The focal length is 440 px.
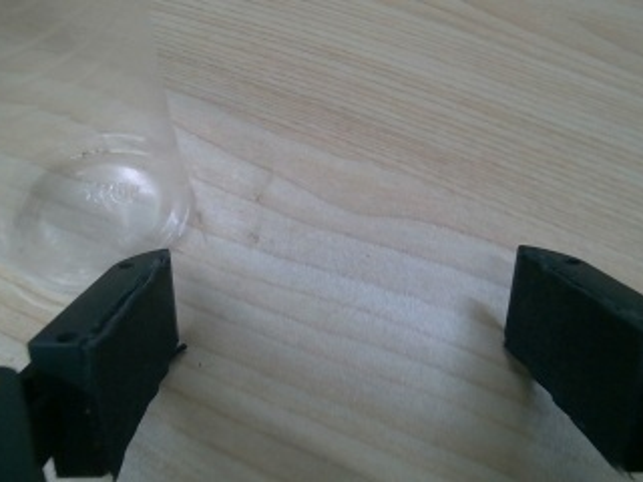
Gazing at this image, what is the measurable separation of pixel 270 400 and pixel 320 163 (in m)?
0.067

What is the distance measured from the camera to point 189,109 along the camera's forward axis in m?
0.137

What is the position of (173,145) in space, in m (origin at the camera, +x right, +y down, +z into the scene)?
(-0.045, -0.029, 0.130)

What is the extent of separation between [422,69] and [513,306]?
0.094 m

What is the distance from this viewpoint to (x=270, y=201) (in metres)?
0.121

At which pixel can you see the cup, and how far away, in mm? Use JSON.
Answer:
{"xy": [99, 211], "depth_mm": 117}

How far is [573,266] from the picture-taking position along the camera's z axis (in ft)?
0.261

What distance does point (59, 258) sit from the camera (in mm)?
110

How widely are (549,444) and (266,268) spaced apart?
0.244 ft

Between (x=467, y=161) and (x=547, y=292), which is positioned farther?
(x=467, y=161)

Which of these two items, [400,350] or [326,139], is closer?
[400,350]

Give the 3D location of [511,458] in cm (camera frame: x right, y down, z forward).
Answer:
(4.0, 4.6, 9.3)

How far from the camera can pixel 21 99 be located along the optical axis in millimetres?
137

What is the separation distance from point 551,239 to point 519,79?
62 mm

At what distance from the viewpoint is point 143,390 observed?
2.84 inches

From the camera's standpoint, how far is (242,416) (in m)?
0.094

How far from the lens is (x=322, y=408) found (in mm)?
95
